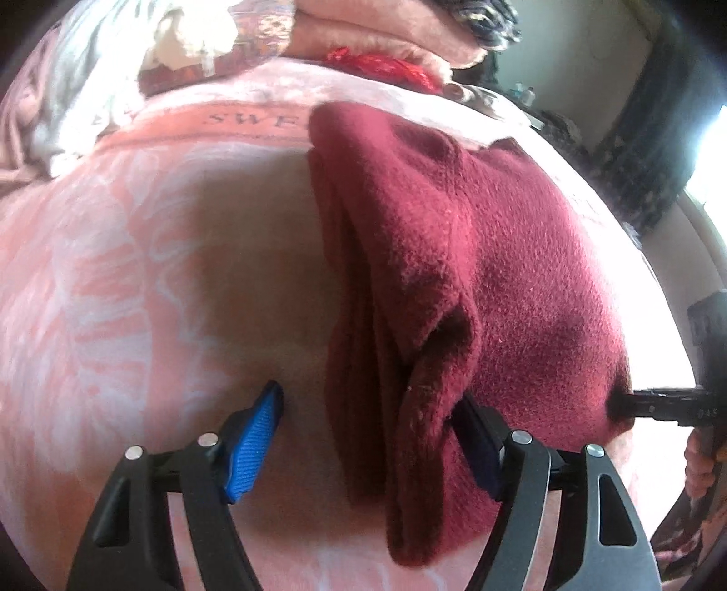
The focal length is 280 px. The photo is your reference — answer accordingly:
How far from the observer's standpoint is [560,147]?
137.6cm

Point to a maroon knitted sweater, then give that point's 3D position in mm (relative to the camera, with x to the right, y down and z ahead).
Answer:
(477,255), at (54, -25, 122)

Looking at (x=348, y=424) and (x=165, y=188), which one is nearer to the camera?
(x=348, y=424)

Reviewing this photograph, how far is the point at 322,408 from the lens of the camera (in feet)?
0.403

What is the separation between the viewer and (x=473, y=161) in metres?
0.160

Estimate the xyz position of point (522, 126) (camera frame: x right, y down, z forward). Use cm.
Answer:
(46.6, -53.0, 58.3)

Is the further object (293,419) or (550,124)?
(550,124)

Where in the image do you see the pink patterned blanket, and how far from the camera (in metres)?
(159, 273), 0.134 metres

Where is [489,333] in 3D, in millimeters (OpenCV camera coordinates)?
(54, 10, 110)

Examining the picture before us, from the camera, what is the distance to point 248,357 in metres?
0.126

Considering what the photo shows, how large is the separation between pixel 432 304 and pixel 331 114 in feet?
0.427

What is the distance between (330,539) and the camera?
0.303ft

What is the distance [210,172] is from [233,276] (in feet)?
0.382

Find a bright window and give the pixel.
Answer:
(714, 159)

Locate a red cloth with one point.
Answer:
[382,64]

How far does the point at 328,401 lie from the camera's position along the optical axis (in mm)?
119

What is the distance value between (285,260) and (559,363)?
16.0 centimetres

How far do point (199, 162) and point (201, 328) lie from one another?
167mm

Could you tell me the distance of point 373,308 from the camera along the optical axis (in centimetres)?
10.2

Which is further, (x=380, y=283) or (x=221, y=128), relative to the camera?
(x=221, y=128)

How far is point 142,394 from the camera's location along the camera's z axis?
0.101m
